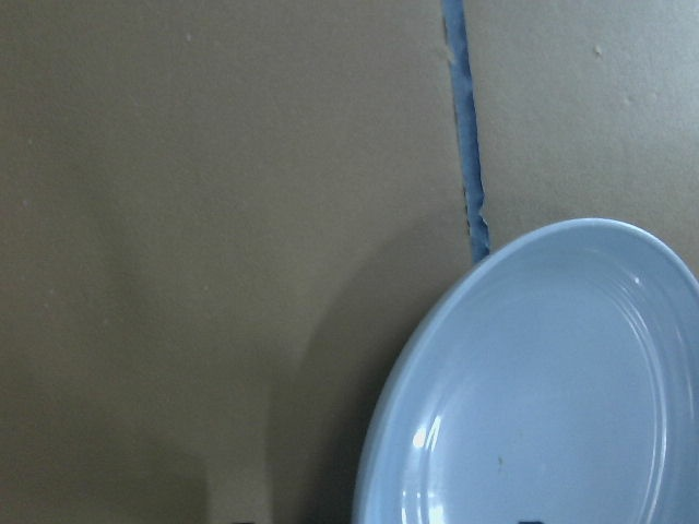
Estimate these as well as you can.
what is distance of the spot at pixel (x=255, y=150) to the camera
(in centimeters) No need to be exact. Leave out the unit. 17
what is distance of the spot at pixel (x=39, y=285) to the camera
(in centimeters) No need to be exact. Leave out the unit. 14
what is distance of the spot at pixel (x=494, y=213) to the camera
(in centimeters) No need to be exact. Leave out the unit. 22
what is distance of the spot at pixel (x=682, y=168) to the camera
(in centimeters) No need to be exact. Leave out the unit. 28
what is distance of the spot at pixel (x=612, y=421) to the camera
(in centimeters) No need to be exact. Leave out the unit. 24
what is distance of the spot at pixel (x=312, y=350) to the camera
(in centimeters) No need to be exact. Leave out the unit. 18
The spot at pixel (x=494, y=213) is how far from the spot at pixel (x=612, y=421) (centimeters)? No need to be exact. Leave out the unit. 12
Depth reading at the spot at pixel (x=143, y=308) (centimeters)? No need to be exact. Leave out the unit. 15
